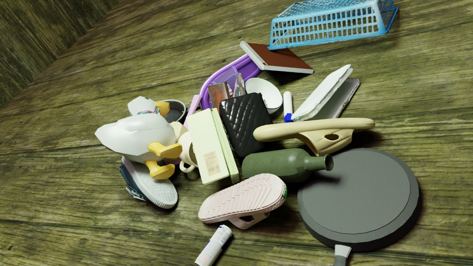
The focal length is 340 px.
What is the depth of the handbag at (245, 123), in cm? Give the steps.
Opposite edges: (237, 96), (257, 152)
Actual span across the view ≈ 15.1 cm
Span in pixels = √((257 − 237)² + (152 − 96)²) = 59 px
Depth = focal length × actual span ÷ span in pixels = 340 × 15.1 ÷ 59 = 87.0 cm
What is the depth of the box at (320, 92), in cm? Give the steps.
Opposite edges: (349, 64), (297, 121)
Actual span across the view ≈ 19.7 cm
Span in pixels = √((349 − 297)² + (121 − 64)²) = 77 px
Depth = focal length × actual span ÷ span in pixels = 340 × 19.7 ÷ 77 = 87.0 cm
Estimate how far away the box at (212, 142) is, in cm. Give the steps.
Opposite edges: (201, 110), (221, 179)
Actual span across the view ≈ 17.5 cm
Span in pixels = √((221 − 201)² + (179 − 110)²) = 72 px
Depth = focal length × actual span ÷ span in pixels = 340 × 17.5 ÷ 72 = 82.6 cm
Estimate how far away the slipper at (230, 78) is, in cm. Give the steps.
Opposite edges: (199, 104), (256, 65)
Actual span across the view ≈ 21.6 cm
Span in pixels = √((256 − 199)² + (104 − 65)²) = 69 px
Depth = focal length × actual span ÷ span in pixels = 340 × 21.6 ÷ 69 = 106.4 cm
